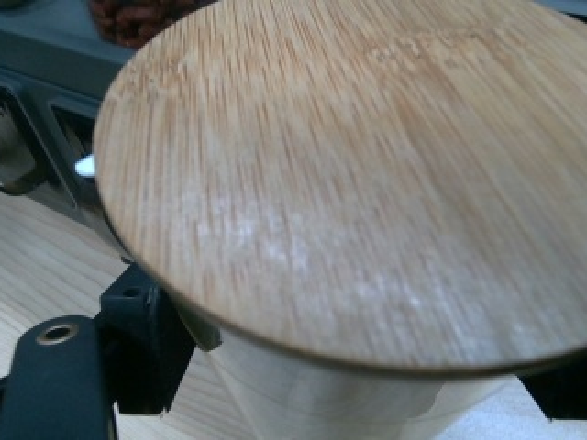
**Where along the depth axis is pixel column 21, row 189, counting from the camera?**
~23.3 cm

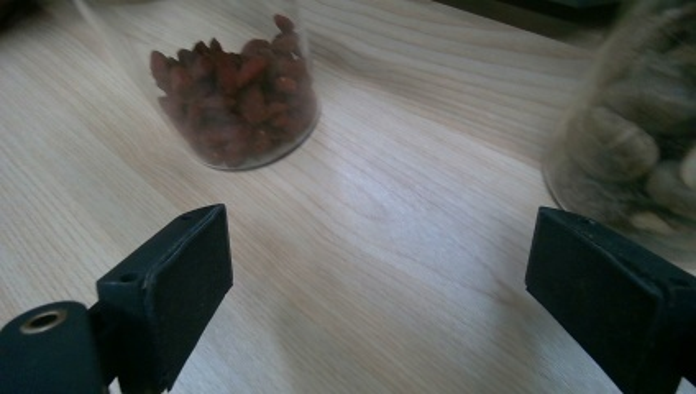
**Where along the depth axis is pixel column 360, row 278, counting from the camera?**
~11.6 cm

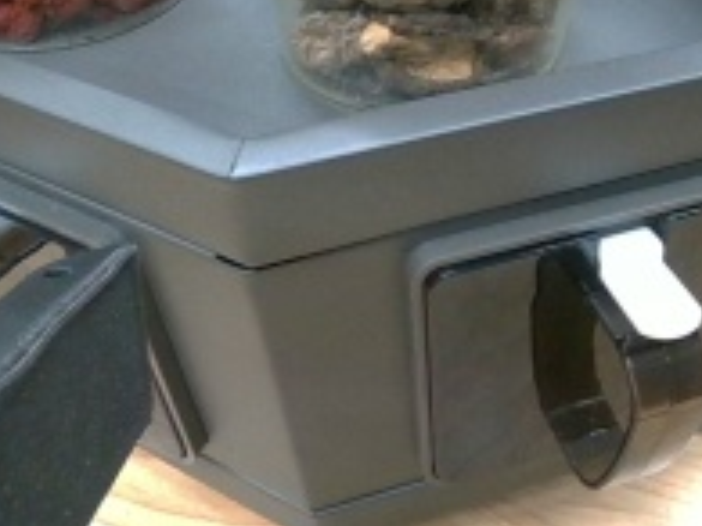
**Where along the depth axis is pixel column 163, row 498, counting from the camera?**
~25.0 cm

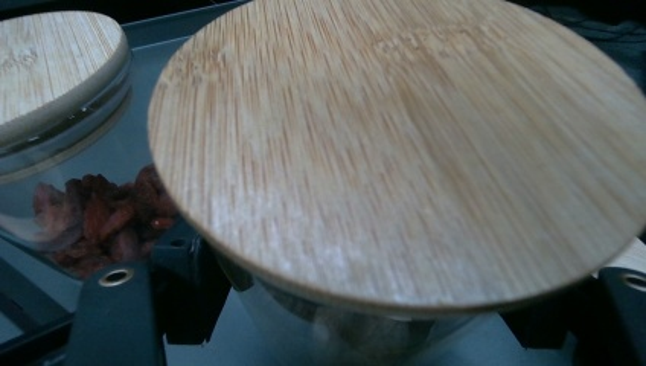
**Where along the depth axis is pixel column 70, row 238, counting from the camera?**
~10.4 cm

